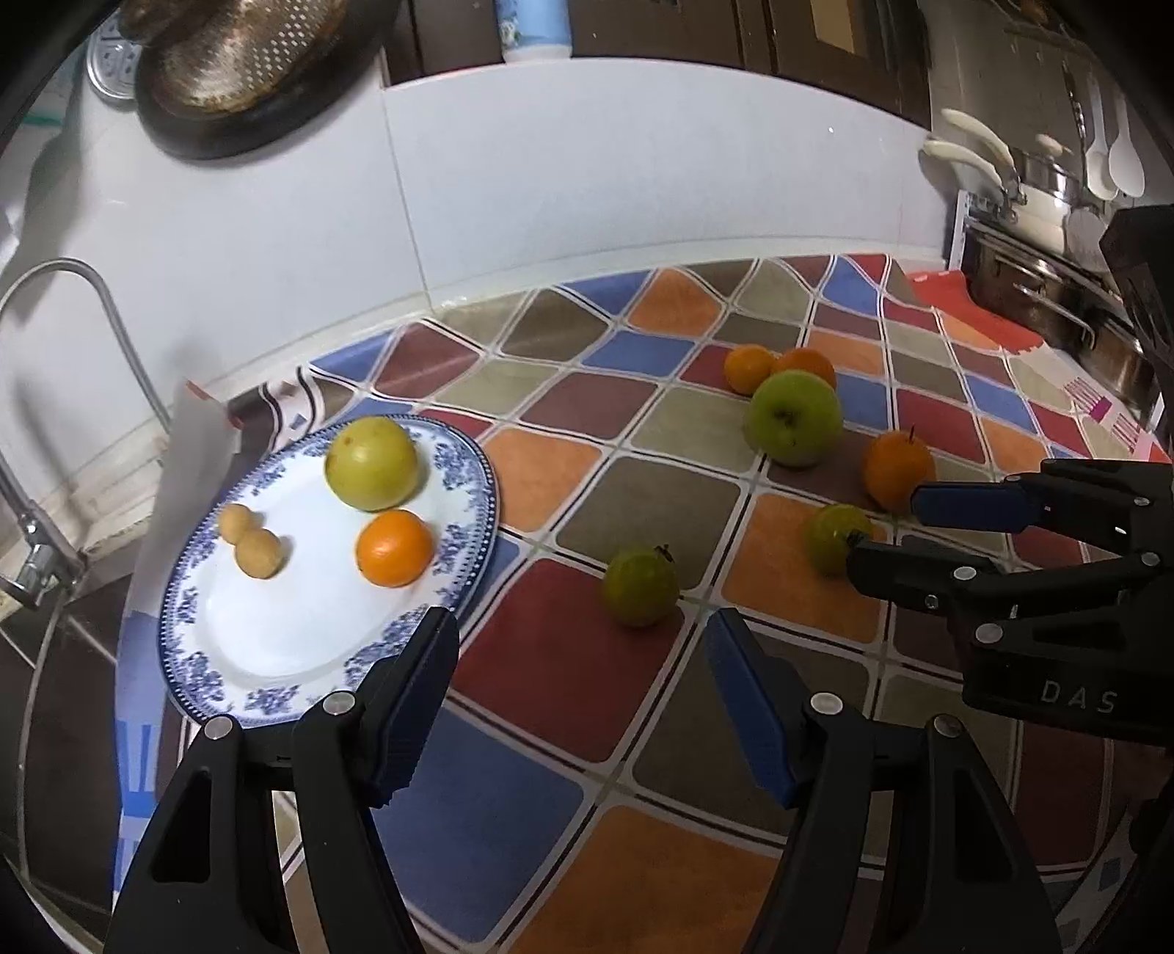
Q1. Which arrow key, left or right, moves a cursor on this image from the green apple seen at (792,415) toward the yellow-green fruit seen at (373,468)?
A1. Left

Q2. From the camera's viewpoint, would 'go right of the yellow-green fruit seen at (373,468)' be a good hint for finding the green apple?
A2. Yes

